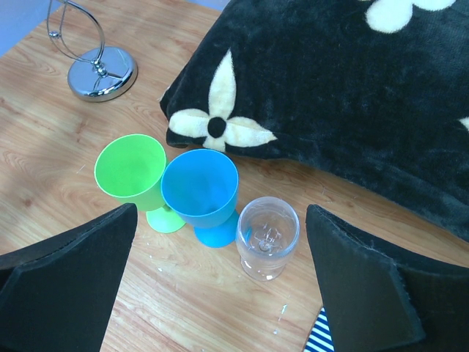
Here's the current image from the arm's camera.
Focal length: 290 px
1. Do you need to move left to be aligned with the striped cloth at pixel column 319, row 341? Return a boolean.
False
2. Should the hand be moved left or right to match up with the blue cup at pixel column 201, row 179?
left
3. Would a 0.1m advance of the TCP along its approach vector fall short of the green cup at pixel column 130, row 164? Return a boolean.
True
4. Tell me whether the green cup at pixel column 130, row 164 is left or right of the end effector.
left
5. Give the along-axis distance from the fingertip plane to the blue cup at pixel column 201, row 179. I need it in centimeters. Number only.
14.7
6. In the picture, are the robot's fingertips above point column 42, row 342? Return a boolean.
True
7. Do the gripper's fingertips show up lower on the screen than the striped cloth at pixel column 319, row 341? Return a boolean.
False
